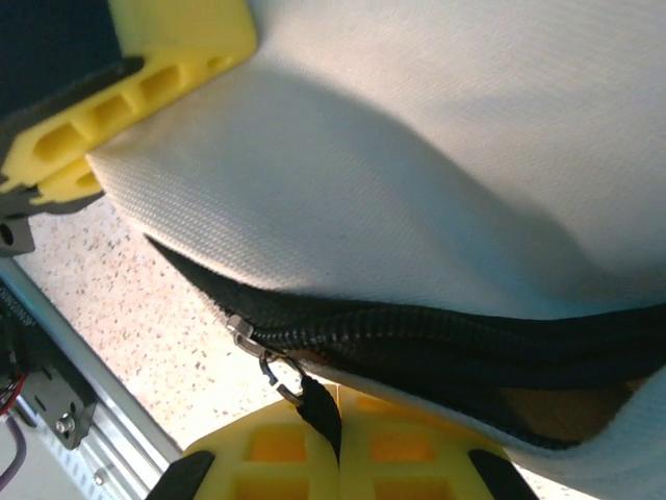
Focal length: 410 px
### So how far away from us is the spot at (435, 326) in this picture in inches? A rough figure will do. Use a full sentence.
Looking through the camera, the spot at (435, 326) is about 3 inches away.

### How far is the spot at (182, 342) from the spot at (304, 330) in inches? A rough figure will do. Use a full sentence.
The spot at (304, 330) lies at a distance from the spot at (182, 342) of about 7 inches.

### Of the spot at (170, 105) and the spot at (304, 330), which one is farther from the camera? Use a full sentence.
Comparing the spot at (304, 330) with the spot at (170, 105), the object at greater depth is the spot at (170, 105).

### Which of the spot at (182, 342) or the spot at (591, 234) is the shorter distance from the camera? Use a full sentence.
Out of the spot at (182, 342) and the spot at (591, 234), closest to the camera is the spot at (591, 234).

### 9 inches — is the spot at (266, 68) closer than that to the camera?
yes

### Distance between the spot at (346, 370) and the spot at (170, 105) please
Answer in inches. A rough figure will do. Use a full sentence.
Between the spot at (346, 370) and the spot at (170, 105), the distance is 3 inches.

